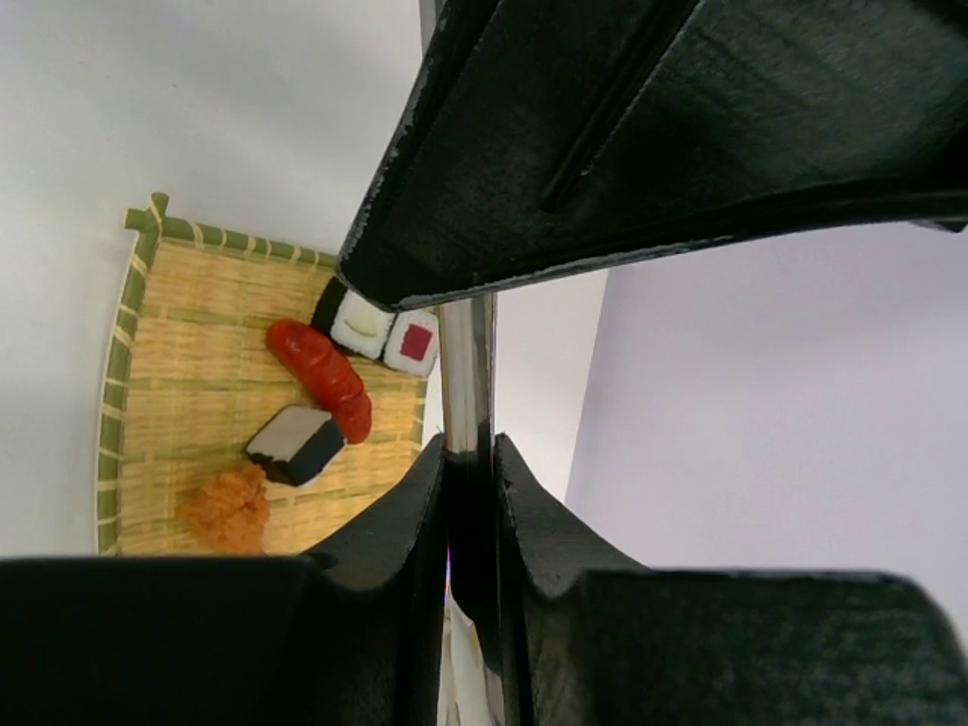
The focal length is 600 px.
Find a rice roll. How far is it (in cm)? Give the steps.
Position in the image: (354, 324)
Opposite edges: (319, 300), (384, 341)
Apparent size = √((384 - 319)² + (341 - 300)²) = 77 px
True size ≈ 4.5 cm
Distance from the camera = focal length · true size / apparent size = 600 · 4.5 / 77 = 35.1 cm
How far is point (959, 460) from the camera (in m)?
0.458
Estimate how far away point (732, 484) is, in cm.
55.1
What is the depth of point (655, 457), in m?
0.601
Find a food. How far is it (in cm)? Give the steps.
Position in the image: (227, 515)
Opposite edges: (180, 509), (268, 509)
Apparent size = 268 - 180 = 88 px
True size ≈ 4.0 cm
Distance from the camera = focal length · true size / apparent size = 600 · 4.0 / 88 = 27.3 cm
